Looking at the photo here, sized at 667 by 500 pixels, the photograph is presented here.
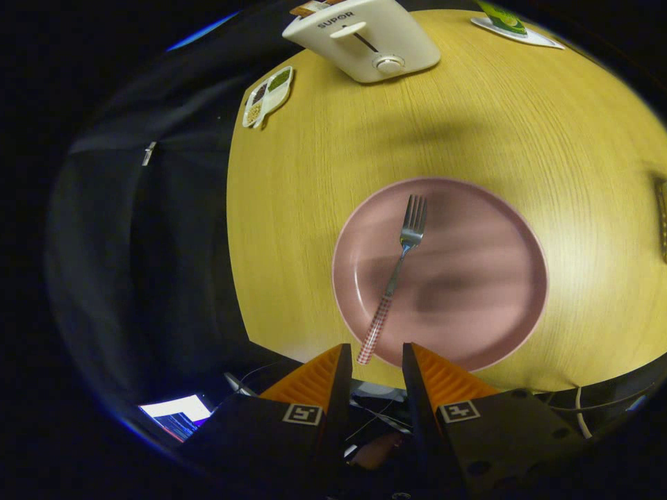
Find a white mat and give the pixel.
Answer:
[536, 38]

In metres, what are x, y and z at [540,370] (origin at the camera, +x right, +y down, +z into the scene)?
(0.201, 0.142, 0.124)

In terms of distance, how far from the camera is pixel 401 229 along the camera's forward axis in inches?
8.30

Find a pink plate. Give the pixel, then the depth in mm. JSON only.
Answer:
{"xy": [483, 278], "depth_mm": 166}

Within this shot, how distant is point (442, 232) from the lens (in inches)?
7.47

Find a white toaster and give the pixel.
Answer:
(365, 39)

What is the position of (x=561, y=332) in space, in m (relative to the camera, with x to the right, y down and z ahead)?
(0.205, 0.088, 0.115)

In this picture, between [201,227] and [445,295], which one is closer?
[445,295]

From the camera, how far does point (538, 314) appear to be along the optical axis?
117 mm

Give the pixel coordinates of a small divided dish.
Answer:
(268, 97)

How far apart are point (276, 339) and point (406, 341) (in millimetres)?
284

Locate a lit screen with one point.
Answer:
(177, 413)

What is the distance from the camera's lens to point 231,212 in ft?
1.575

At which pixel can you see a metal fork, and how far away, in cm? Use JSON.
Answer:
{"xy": [399, 257], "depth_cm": 21.8}

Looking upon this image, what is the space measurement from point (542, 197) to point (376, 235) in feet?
0.559

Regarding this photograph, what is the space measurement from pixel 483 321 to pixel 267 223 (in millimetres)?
351

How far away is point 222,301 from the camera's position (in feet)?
2.587

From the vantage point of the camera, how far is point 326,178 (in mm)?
286

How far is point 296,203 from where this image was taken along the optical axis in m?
0.327

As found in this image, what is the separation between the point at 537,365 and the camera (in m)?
0.128

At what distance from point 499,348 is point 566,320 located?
0.251 feet

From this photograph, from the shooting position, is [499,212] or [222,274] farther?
[222,274]

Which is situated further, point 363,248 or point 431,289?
point 363,248
